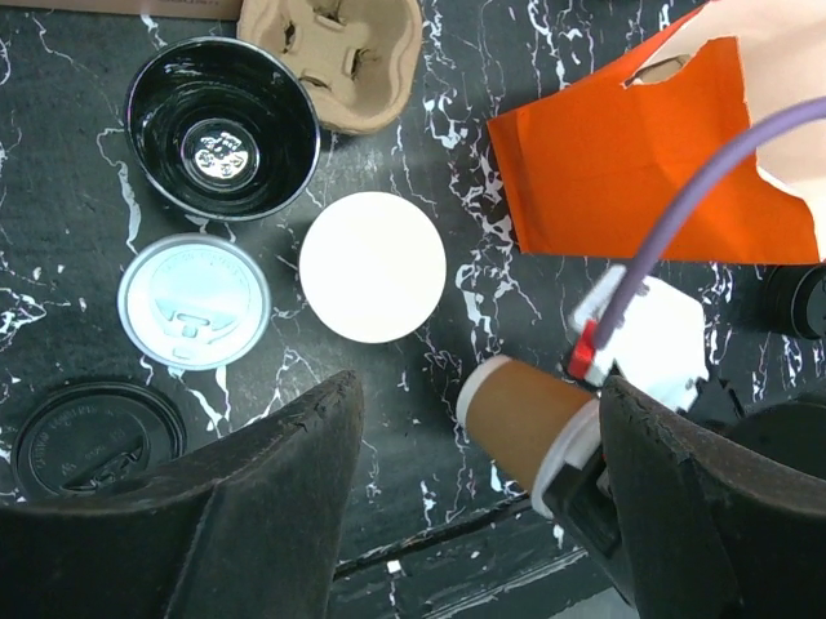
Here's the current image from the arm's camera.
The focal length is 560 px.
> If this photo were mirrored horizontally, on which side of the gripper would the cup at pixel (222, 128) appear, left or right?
right
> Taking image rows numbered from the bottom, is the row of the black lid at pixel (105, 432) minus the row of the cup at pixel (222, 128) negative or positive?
negative
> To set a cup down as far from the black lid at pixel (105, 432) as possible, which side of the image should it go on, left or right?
right
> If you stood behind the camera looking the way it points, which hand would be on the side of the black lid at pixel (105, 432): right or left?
left
